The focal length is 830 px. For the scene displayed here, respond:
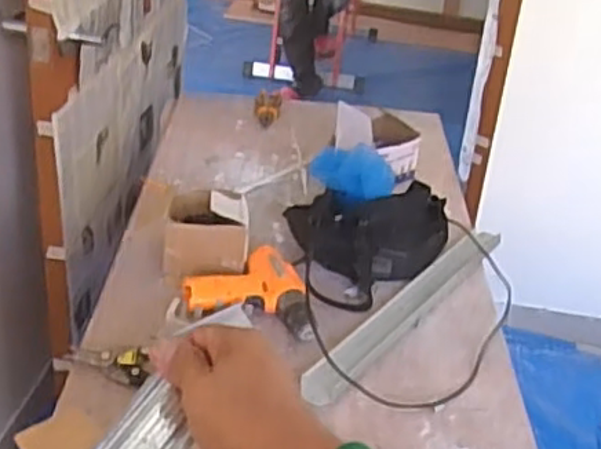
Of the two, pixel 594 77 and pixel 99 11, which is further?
pixel 594 77

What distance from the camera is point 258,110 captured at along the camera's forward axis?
5.681 ft

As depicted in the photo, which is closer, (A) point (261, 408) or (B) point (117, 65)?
(A) point (261, 408)

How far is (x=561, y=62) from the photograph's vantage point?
6.666ft

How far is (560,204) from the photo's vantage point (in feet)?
7.213

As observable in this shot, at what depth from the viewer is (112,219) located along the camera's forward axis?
5.361ft

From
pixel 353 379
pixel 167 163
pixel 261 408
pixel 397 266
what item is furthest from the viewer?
pixel 167 163

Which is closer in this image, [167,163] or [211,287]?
[211,287]

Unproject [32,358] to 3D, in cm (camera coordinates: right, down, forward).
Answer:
(-53.0, 26.5, 169.2)

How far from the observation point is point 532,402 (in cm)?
204.2

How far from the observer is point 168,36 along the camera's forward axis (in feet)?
6.000

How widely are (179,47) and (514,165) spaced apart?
3.067 ft

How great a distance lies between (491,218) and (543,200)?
0.152 m

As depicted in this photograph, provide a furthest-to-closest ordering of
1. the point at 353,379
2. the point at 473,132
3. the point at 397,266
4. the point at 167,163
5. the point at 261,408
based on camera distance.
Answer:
the point at 473,132, the point at 167,163, the point at 397,266, the point at 353,379, the point at 261,408

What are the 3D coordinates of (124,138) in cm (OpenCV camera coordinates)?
(-34.9, -17.2, 167.0)

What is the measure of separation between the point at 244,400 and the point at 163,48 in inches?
55.52

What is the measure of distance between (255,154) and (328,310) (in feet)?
1.535

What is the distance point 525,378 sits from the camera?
2.103m

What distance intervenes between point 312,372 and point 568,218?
1351 millimetres

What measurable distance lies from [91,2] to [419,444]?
854mm

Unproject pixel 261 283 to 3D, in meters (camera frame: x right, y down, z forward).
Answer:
(-0.056, 0.083, 1.192)

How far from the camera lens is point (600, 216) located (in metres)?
2.181

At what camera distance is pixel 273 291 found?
118.4 cm
